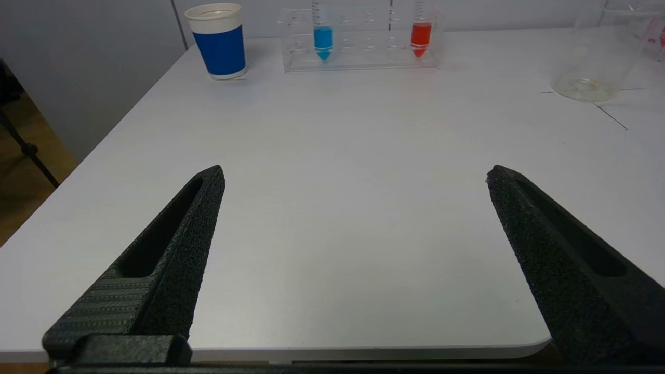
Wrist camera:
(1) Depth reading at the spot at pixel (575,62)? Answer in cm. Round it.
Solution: 43
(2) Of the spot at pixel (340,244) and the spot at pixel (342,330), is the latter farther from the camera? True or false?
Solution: False
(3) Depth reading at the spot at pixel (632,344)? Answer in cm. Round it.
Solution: 6
